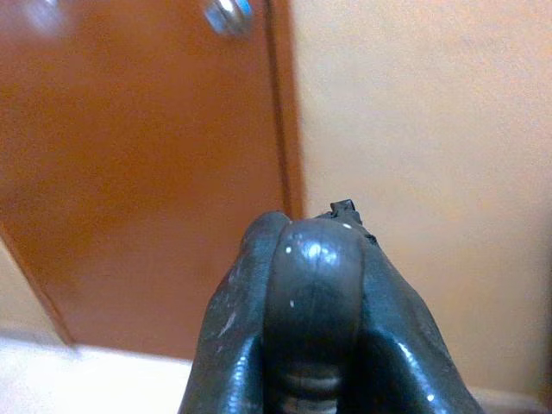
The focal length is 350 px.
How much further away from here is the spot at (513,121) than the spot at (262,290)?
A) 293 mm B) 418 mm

B)

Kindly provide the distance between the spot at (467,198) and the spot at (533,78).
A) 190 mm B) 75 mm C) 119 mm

A)

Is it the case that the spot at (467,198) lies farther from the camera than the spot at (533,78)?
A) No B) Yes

B)

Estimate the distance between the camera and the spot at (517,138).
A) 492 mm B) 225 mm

A)

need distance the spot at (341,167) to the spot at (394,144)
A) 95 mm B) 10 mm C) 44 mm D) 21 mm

A)

